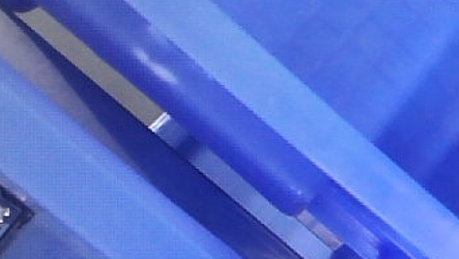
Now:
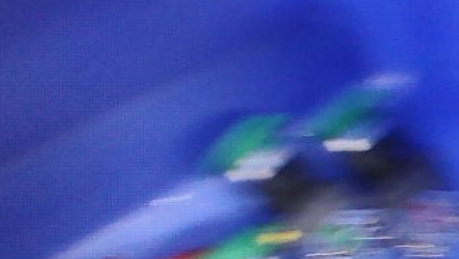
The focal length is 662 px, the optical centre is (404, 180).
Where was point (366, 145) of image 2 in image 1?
out of view
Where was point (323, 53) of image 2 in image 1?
out of view
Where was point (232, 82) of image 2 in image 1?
out of view
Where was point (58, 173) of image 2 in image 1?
out of view
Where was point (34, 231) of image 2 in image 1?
out of view
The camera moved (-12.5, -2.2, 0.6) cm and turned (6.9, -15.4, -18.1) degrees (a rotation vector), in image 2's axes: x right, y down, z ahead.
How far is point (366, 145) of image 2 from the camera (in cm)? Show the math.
In image 1: out of view, so can't triangulate
Estimated depth: about 29.5 cm
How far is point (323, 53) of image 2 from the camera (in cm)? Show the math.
In image 1: out of view, so can't triangulate
Estimated depth: about 31.3 cm
